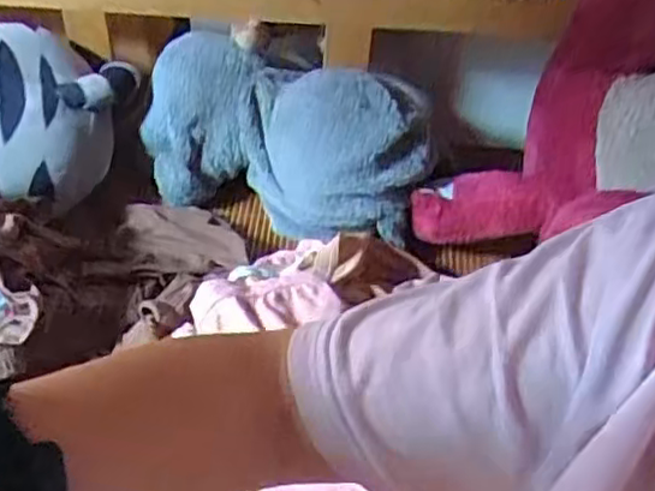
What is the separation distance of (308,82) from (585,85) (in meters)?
0.335

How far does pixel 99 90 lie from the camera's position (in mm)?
1002

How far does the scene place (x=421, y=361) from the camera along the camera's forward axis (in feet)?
0.973

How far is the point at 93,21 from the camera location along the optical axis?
103.4cm

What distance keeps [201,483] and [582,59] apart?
2.392ft

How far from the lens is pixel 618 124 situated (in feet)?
2.923

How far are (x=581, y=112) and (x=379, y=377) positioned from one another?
2.284ft

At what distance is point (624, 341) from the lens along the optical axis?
0.855 ft

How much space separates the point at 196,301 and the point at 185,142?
0.988 ft

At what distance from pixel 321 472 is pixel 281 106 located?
2.464ft

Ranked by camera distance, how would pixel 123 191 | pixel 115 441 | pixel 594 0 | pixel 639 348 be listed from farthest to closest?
pixel 123 191 > pixel 594 0 > pixel 115 441 > pixel 639 348

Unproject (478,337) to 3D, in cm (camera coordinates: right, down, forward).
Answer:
(5.4, 3.3, 28.4)

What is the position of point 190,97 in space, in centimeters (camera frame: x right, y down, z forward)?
(-17.9, -19.3, 100.5)

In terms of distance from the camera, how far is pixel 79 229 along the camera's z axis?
40.47 inches

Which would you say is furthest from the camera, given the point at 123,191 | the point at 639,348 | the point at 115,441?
the point at 123,191

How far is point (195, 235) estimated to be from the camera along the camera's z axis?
969mm

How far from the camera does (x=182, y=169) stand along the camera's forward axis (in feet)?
3.310

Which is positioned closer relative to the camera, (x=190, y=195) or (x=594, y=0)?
(x=594, y=0)

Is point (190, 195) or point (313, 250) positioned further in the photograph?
point (190, 195)

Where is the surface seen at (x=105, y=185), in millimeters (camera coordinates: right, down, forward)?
(-292, -79, 1001)

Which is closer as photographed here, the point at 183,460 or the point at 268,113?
the point at 183,460

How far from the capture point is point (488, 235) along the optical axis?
0.954 m

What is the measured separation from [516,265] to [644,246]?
49 mm
